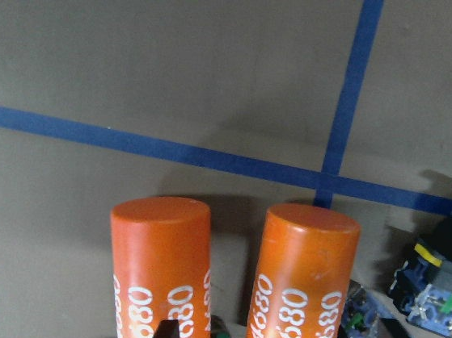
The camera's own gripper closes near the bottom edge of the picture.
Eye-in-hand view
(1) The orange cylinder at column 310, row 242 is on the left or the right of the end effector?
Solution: The orange cylinder at column 310, row 242? right.
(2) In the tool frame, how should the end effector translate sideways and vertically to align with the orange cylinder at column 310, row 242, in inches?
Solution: You'd move 0.5 in right and 1.4 in up.
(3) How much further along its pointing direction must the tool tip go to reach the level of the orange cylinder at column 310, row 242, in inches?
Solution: It's 0.3 in.
